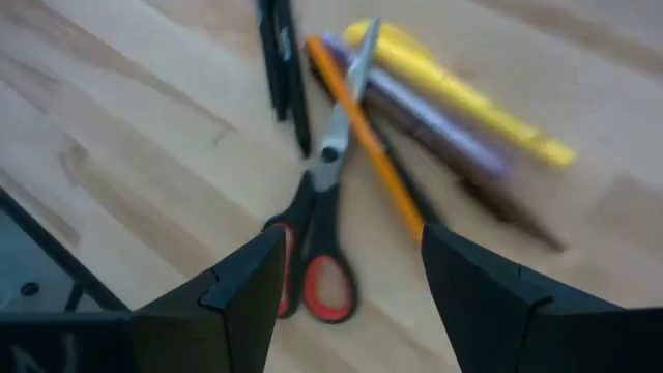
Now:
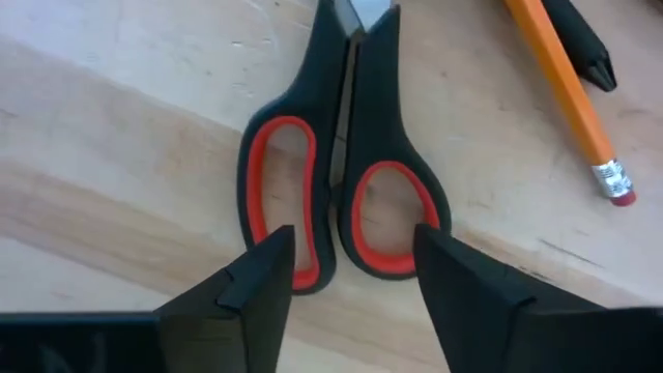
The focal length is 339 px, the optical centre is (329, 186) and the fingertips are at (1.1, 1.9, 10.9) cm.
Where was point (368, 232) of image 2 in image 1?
[317, 292]
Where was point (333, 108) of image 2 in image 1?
[306, 222]
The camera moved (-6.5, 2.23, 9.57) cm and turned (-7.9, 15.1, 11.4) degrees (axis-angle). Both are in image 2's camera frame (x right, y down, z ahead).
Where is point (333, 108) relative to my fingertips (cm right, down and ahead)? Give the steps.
Same point in image 1: (306, 222)
Lens distortion: small
Without the rotation = (306, 222) rotated by (7.9, -15.1, -11.4) degrees = (217, 189)
Shift in x = 217 − 333 = -116 px
Pixels from centre = 217 − 329 = -112 px
Depth = (focal length × move right − pixels from centre × move ahead) ÷ shift = (339 × (-6.5) − (-112) × 9.57) ÷ (-116) = (-2203.5 − (-1071.84)) ÷ (-116) = -1131.66 ÷ (-116) = 9.8 cm
Right of the camera = (x − centre x) × depth ÷ focal length = (333 − 329) × 9.8 ÷ 339 = 0.1 cm
Down from the camera = (y − centre y) × depth ÷ focal length = (108 − 186) × 9.8 ÷ 339 = -2.3 cm
From the fingertips = (right, down, depth) − fingertips = (0.1, -2.3, 9.8) − (1.1, 1.9, 10.9) = (-1.0, -4.2, -1.1) cm
Between the fingers? no
